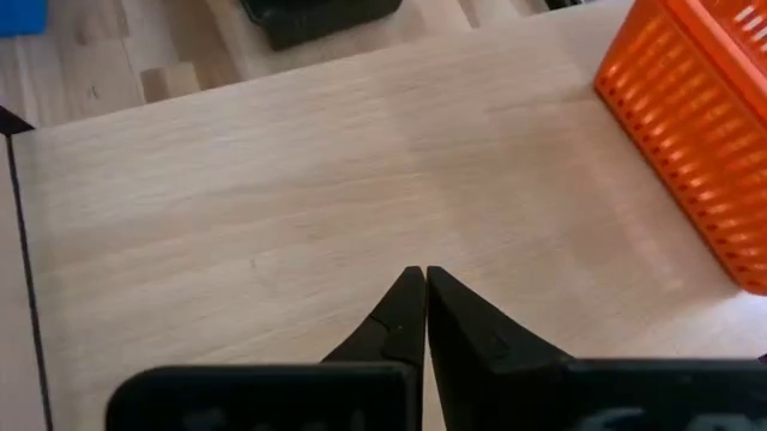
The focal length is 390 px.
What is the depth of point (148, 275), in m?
0.15
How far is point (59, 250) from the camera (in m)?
0.15
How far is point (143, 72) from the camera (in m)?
0.34
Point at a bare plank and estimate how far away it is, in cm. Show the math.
Location: (300, 205)
Opposite edges: (32, 265), (659, 183)
Apparent size = √((659 − 32)² + (265 − 183)²) = 632 px
Real size ≈ 27.3 cm
Distance from the camera = focal length × real size ÷ apparent size = 390 × 27.3 ÷ 632 = 16.8 cm
